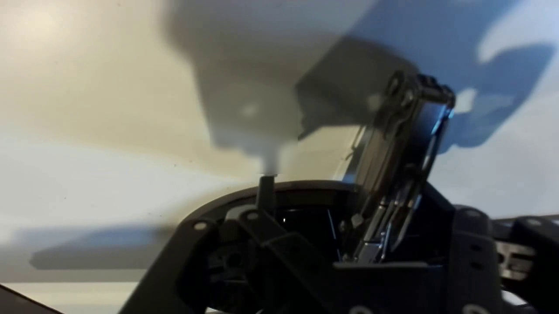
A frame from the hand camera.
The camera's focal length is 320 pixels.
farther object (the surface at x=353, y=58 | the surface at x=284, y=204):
surface at x=284, y=204
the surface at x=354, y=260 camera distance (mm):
153
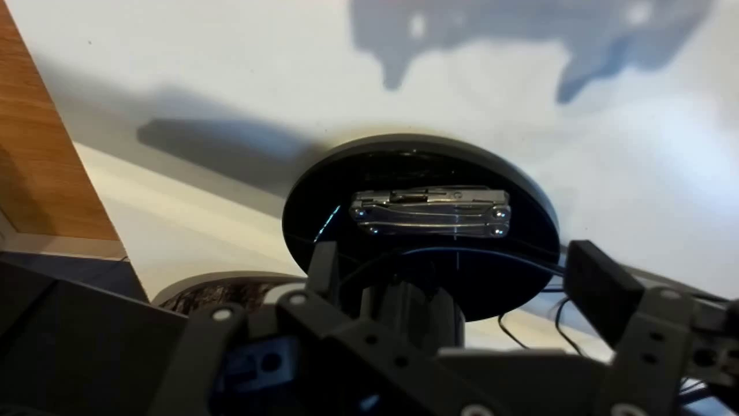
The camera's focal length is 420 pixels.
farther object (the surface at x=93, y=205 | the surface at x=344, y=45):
surface at x=93, y=205
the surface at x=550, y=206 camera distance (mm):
284
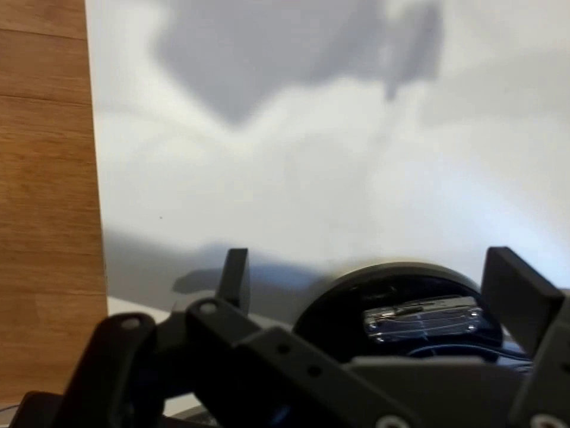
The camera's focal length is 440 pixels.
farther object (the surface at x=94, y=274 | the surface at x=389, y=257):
surface at x=94, y=274
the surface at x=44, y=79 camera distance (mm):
1031
